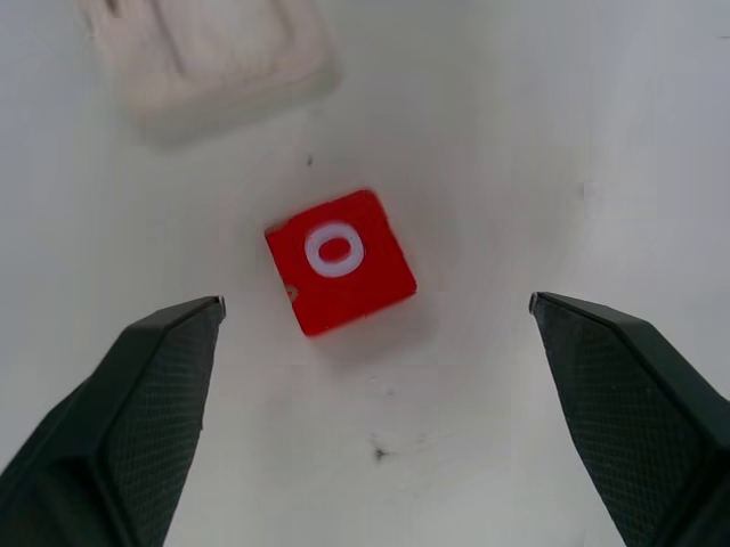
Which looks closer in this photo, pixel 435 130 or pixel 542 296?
pixel 542 296

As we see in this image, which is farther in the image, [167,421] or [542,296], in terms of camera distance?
[542,296]

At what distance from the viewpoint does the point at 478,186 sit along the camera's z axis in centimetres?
16.2

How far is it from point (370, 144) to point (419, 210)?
0.030 m

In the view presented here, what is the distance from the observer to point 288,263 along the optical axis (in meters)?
0.131

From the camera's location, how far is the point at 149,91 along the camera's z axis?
14.8 cm

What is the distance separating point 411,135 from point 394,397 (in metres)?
0.092

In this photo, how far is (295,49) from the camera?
159mm

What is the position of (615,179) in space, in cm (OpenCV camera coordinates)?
(9.6, -3.5, 16.7)

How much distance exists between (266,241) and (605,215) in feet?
0.401

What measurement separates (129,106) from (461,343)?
13.5cm

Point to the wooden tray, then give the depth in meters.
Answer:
(211, 50), 0.151 meters

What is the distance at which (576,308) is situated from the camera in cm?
8.6

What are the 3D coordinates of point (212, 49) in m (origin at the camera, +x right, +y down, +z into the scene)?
(-0.050, -0.076, 0.151)

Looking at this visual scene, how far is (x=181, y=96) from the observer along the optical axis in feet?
0.493

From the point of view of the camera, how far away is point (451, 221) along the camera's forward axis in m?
0.156

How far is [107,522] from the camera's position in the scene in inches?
2.38

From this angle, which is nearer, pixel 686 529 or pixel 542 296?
pixel 686 529
